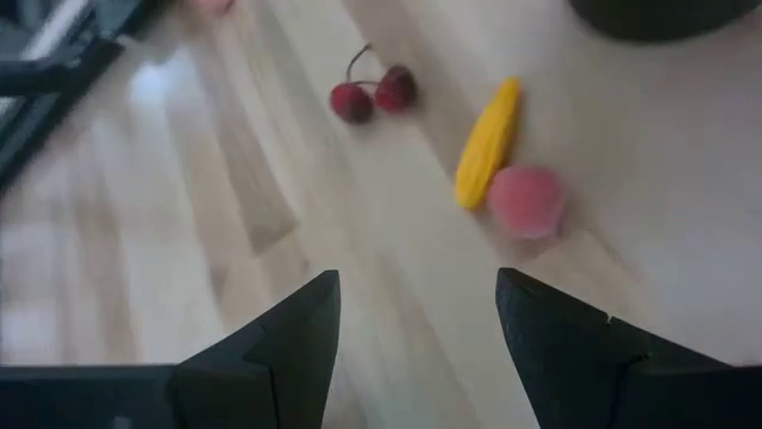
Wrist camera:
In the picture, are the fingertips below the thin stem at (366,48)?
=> Yes.
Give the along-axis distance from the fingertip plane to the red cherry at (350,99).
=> 4.8 inches.
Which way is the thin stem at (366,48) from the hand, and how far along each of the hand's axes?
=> Left: 0.8 inches, up: 2.7 inches, forward: 6.2 inches.
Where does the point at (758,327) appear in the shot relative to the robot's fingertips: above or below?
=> Below.
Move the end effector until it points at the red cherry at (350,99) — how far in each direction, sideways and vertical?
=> Left: 1.1 inches, up: 1.6 inches.
